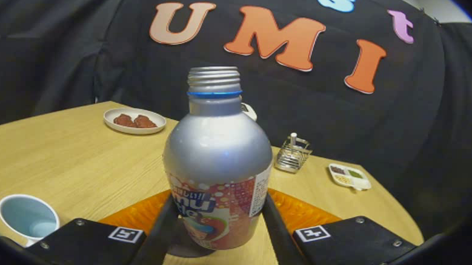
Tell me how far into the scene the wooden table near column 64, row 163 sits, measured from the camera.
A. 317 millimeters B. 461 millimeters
A. 317 millimeters
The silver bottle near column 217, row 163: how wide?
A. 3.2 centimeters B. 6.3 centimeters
B. 6.3 centimeters
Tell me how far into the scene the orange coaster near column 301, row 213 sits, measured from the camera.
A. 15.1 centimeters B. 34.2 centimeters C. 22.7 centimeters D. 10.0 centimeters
D. 10.0 centimeters
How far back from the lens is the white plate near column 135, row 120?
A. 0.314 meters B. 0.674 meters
B. 0.674 meters
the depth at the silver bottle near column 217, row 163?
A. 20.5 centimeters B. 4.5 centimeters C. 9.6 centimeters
C. 9.6 centimeters
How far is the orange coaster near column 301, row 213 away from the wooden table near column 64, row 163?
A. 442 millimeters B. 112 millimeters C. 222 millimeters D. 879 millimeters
A. 442 millimeters
